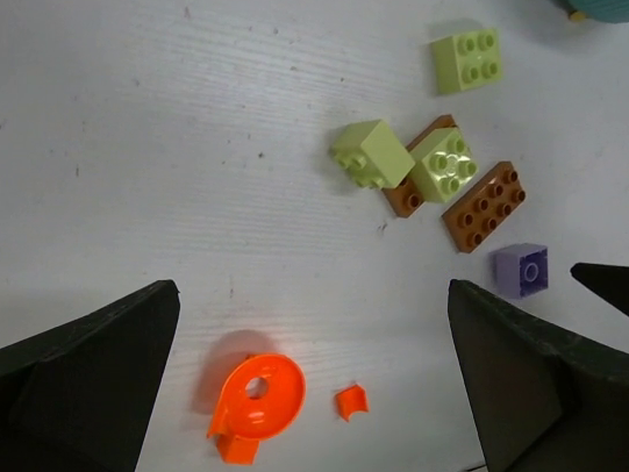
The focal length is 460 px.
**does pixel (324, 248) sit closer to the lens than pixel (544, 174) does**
yes

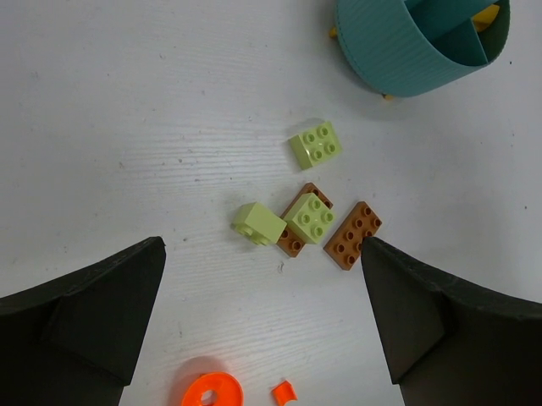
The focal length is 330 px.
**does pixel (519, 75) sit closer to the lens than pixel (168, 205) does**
no

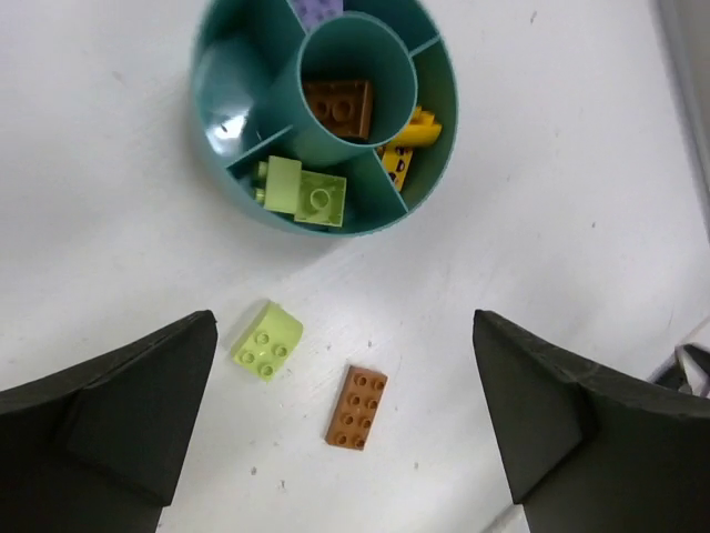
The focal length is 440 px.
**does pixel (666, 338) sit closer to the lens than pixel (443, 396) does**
no

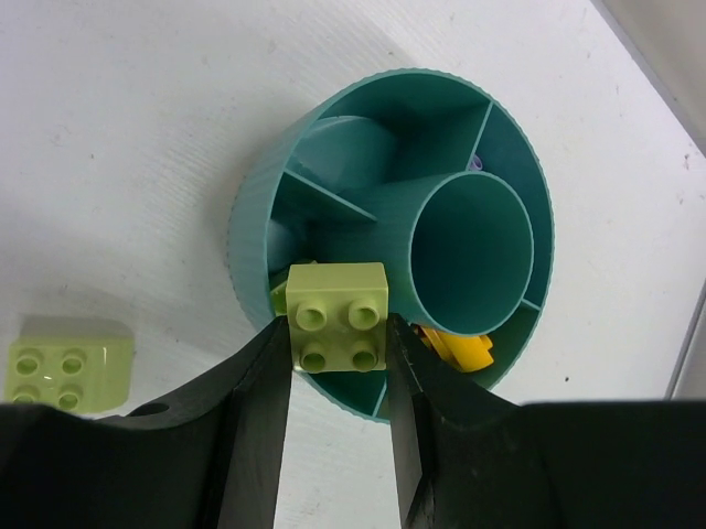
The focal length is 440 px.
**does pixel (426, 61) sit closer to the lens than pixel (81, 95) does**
no

